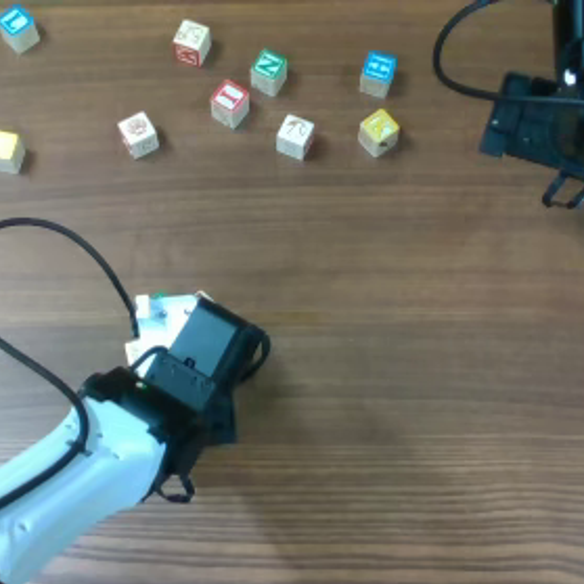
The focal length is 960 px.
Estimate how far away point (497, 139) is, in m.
0.820
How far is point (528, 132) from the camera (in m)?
0.790
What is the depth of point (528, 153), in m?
0.793
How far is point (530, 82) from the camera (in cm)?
78.5
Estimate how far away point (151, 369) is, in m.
0.687
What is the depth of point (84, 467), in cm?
54.9
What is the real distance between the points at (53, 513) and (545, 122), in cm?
52.5
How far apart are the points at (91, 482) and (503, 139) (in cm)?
48.8
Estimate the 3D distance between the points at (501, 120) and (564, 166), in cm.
6.7
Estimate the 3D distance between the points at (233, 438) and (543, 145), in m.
0.355
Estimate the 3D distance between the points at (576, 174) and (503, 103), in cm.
8.7
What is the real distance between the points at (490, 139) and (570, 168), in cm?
7.4
